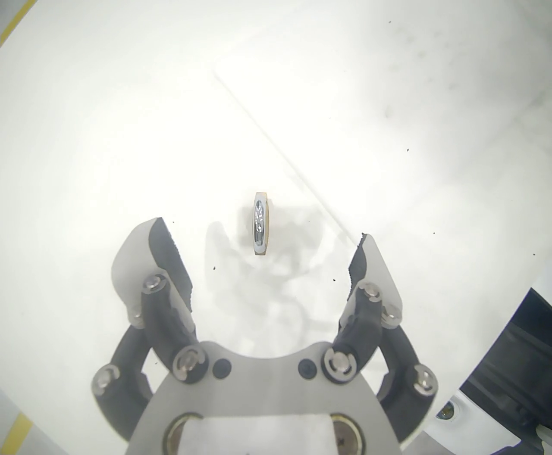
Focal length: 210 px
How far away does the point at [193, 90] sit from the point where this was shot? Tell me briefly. 17.4 cm from the camera.
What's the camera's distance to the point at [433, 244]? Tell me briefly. Roughly 17.1 cm from the viewpoint.
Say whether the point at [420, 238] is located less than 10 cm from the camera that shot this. No
